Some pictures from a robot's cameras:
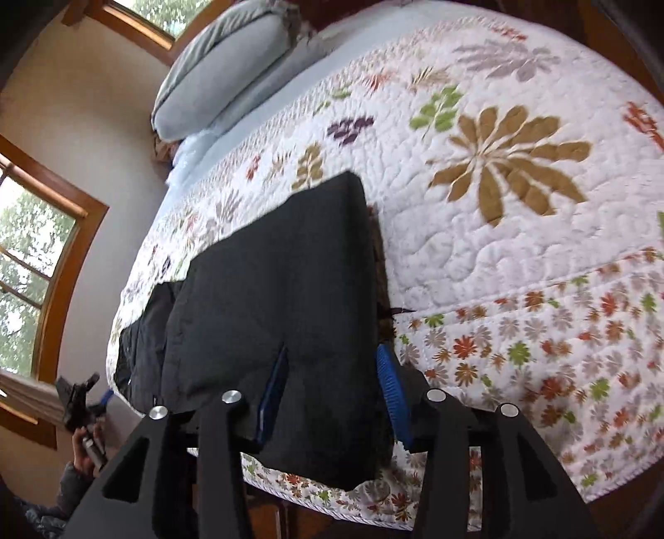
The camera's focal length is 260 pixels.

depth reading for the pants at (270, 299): 17 cm
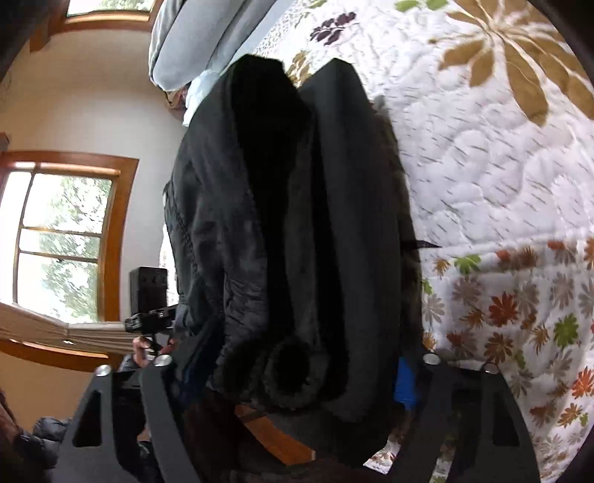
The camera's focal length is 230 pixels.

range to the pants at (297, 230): 8 cm
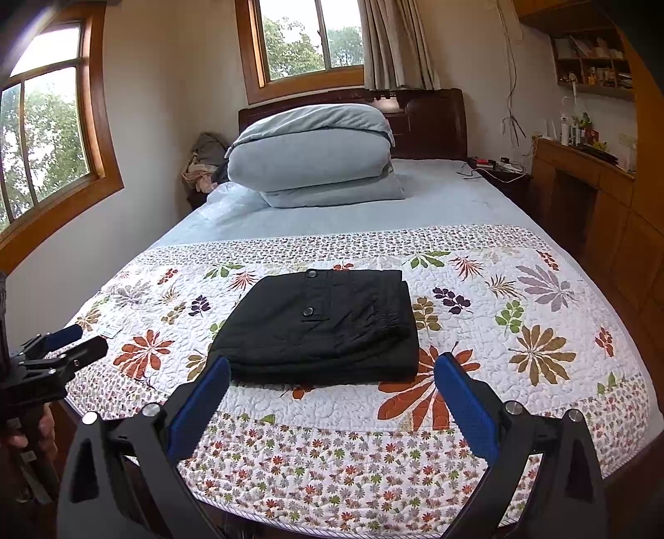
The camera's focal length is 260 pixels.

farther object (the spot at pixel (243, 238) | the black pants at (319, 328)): the spot at pixel (243, 238)
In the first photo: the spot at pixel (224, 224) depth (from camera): 44 cm
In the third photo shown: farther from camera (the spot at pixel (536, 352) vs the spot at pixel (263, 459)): the spot at pixel (536, 352)
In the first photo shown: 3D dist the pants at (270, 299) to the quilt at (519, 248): 17 cm
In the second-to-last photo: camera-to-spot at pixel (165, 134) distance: 164 cm
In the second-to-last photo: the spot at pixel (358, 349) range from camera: 8 cm
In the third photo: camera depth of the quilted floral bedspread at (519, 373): 31 cm
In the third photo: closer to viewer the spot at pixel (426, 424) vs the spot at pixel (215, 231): the spot at pixel (426, 424)
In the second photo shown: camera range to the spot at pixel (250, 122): 7 cm
